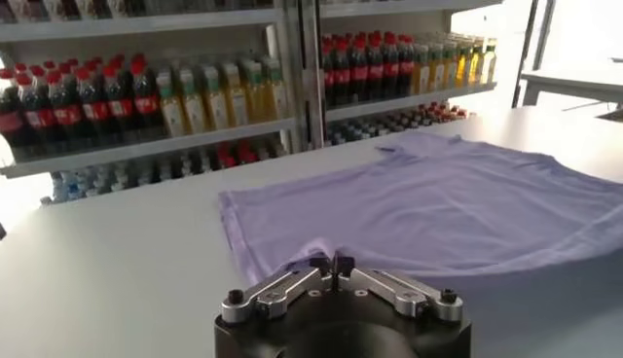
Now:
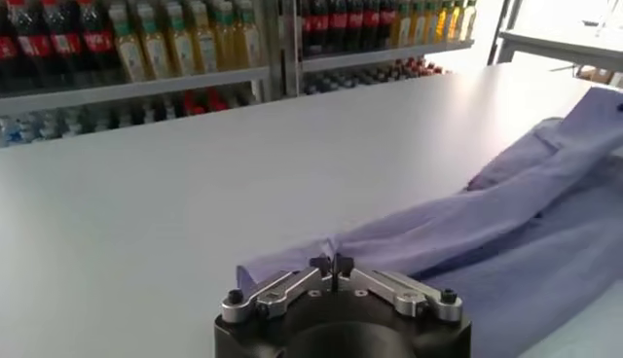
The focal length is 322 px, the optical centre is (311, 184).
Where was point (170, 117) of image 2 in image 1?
[206, 168]
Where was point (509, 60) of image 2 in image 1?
[534, 101]
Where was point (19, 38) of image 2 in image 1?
[84, 106]
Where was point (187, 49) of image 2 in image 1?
[221, 106]
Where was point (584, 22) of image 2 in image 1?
[613, 59]
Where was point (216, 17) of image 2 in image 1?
[247, 77]
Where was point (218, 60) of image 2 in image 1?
[249, 114]
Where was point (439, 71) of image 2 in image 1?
[463, 113]
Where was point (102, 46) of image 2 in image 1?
[149, 108]
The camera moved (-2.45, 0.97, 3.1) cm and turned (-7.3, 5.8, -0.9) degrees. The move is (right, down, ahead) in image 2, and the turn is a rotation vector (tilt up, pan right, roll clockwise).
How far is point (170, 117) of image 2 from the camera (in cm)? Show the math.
Match in image 1: (206, 168)
Lens distortion: small
Corrected for the turn = (206, 168) rotated by (7.3, -5.8, 0.9) degrees = (167, 123)
Shift in y = 123 - 117 = 6 px, too small to triangulate
Estimated depth ≈ 109.5 cm
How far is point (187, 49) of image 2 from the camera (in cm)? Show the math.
Match in image 1: (221, 106)
Lens distortion: small
Corrected for the turn = (221, 106) rotated by (7.3, -5.8, 0.9) degrees = (182, 55)
Shift in y = 55 - 49 = 6 px, too small to triangulate
Estimated depth ≈ 96.9 cm
